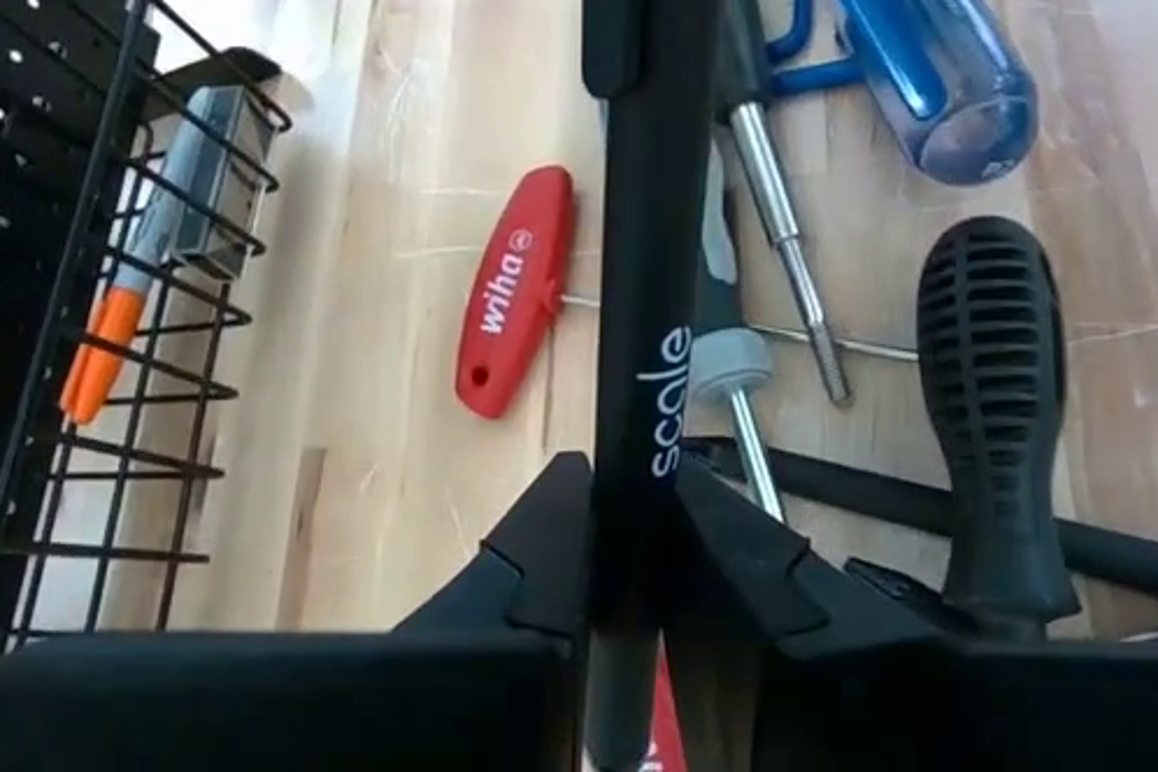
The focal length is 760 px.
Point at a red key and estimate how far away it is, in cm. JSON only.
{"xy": [515, 287], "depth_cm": 21.9}
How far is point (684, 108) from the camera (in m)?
0.068
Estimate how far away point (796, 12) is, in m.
0.220
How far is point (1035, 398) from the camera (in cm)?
14.5
